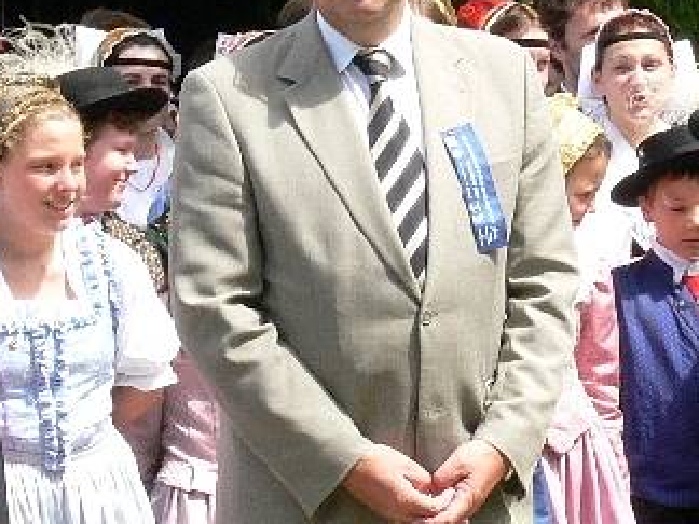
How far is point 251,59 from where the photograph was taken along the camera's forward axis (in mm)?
4613

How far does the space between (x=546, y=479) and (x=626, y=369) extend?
0.52m

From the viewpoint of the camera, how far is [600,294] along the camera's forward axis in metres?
6.32

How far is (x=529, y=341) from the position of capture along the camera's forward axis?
14.9ft

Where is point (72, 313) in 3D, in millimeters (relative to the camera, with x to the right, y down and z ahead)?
(-582, 109, 5716)

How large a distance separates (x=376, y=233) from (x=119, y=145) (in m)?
2.05

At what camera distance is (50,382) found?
568cm

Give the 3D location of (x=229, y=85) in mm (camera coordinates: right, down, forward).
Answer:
(-201, -298, 4560)

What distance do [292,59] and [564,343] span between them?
26.3 inches

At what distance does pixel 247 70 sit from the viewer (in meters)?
4.59

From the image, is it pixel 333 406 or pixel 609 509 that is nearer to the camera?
pixel 333 406

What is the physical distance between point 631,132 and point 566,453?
1304 mm

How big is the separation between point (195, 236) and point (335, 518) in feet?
1.72

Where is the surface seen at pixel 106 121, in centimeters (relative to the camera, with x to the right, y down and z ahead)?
(-57, -33, 642)

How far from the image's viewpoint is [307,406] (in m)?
4.34

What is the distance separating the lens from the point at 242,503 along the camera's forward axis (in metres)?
4.50

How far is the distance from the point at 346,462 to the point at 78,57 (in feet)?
10.6

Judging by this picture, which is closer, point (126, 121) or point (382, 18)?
point (382, 18)

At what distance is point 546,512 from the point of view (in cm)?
612

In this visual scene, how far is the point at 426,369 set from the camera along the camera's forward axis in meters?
4.41
